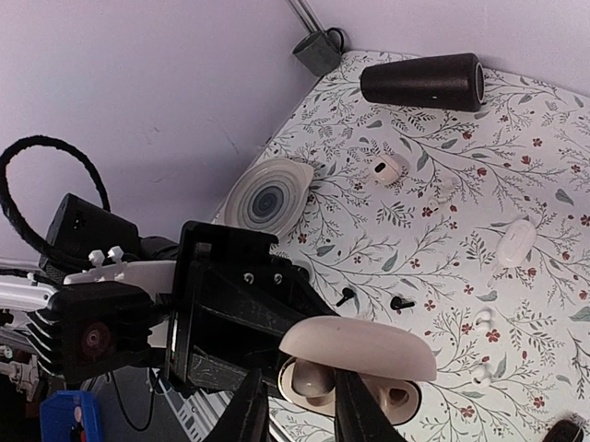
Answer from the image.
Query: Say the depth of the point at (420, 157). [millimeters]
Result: 471 millimeters
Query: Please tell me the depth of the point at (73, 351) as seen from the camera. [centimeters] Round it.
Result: 9 centimeters
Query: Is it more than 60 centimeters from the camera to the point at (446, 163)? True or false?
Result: false
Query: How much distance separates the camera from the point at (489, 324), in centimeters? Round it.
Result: 31 centimeters
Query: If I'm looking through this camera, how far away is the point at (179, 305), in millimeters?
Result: 155 millimeters
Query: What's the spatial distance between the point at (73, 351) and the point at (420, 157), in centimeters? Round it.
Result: 50 centimeters
